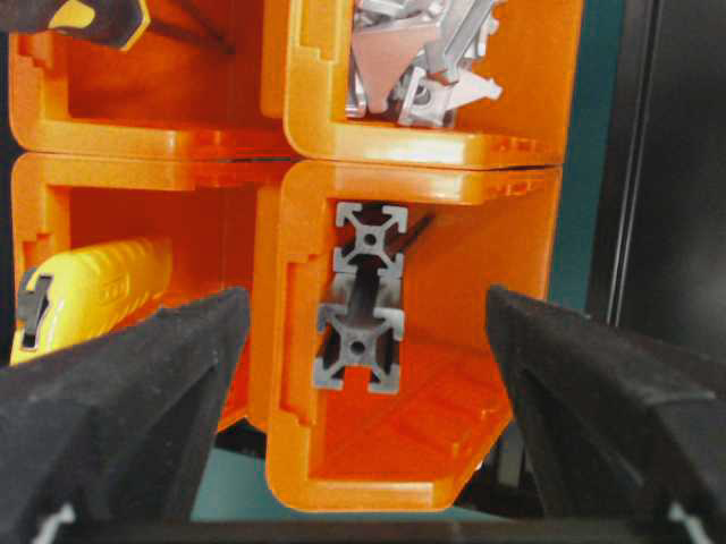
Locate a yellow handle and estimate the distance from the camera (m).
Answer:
[96, 295], 0.244 m

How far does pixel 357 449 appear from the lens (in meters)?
0.241

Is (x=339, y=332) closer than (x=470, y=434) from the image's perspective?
Yes

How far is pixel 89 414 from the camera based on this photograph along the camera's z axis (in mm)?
82

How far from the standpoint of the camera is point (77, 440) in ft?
0.256

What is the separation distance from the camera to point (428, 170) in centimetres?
20.6

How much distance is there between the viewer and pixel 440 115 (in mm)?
267

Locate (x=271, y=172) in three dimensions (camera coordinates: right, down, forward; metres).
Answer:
(-0.034, -0.043, 0.291)

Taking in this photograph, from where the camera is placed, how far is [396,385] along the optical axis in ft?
0.561

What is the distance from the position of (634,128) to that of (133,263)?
218mm

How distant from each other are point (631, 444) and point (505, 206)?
242 mm

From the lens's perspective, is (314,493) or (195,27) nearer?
(314,493)

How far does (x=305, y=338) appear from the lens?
8.50 inches

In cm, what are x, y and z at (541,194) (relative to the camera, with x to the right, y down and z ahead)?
(8.0, -3.9, 32.2)

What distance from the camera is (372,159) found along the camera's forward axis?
0.670 feet

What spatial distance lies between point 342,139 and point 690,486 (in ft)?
0.470

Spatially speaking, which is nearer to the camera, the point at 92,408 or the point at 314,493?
the point at 92,408
